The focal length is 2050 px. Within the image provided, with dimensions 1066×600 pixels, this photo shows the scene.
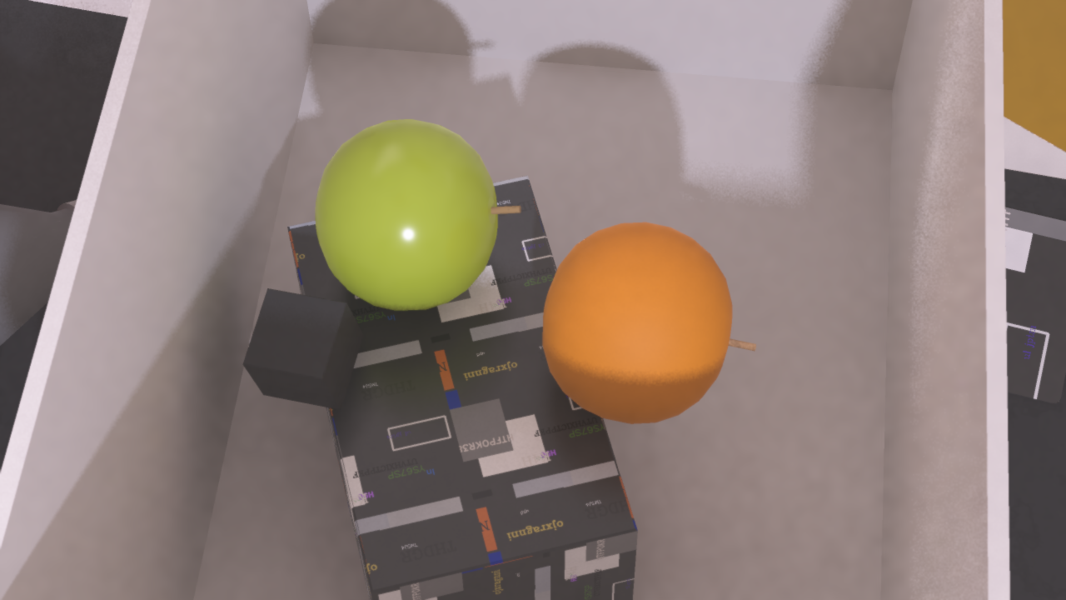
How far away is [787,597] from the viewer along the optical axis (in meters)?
0.746

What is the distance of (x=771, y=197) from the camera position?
841mm

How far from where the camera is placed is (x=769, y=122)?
86.1 centimetres

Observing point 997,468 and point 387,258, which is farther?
point 387,258

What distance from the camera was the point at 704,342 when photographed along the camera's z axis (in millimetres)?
671

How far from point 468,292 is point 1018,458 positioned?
0.221 meters

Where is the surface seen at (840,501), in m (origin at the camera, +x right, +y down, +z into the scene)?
(0.115, 0.075, 0.767)

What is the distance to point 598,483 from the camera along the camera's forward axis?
2.287 ft

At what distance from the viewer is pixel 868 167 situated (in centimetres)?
84.8

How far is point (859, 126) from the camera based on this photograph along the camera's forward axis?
0.860m

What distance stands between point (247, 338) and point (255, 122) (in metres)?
0.086

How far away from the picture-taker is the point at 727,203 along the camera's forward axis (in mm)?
839

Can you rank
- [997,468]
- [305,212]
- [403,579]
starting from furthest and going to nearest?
[305,212], [403,579], [997,468]

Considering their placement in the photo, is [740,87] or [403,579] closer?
[403,579]

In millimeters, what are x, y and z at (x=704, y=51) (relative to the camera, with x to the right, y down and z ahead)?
(72, -105, 862)

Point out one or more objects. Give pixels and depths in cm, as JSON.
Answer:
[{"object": "box", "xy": [475, 439], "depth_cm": 70.7}]

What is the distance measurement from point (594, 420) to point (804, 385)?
0.119 metres

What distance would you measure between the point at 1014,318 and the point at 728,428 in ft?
0.415
